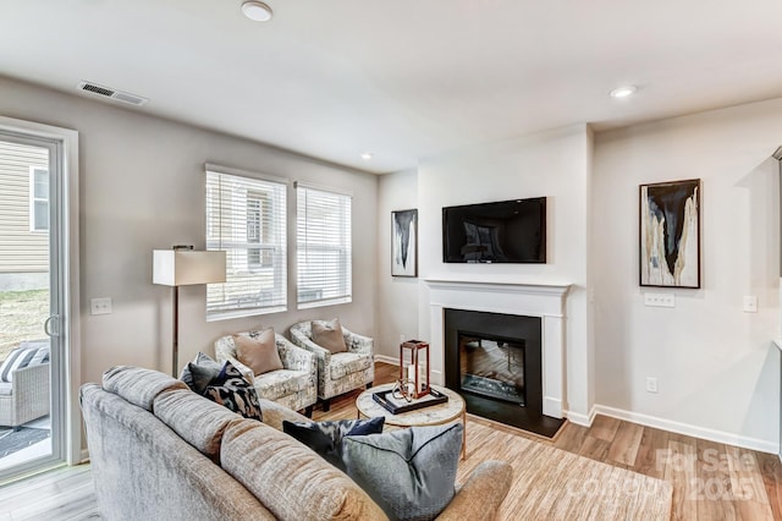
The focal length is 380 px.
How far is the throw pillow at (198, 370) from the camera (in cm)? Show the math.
Endpoints: (214, 359), (190, 389)
Real size ≈ 19.5 cm
Size in pixels = √((214 − 190)² + (389 − 359)²) = 38 px
Depth = focal length × real size ÷ size in pixels = 380 × 19.5 ÷ 38 = 195.0 cm
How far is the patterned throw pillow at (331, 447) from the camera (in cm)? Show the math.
Endpoints: (282, 430), (384, 426)
Real size ≈ 37.5 cm
Size in pixels = √((384 − 282)² + (430 − 426)²) = 102 px
Depth = focal length × real size ÷ size in pixels = 380 × 37.5 ÷ 102 = 139.7 cm
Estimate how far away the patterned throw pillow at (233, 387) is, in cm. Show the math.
Endpoints: (210, 381), (262, 420)
Real size ≈ 31.6 cm
Size in pixels = √((262 − 210)² + (420 − 381)²) = 65 px
Depth = focal length × real size ÷ size in pixels = 380 × 31.6 ÷ 65 = 184.7 cm
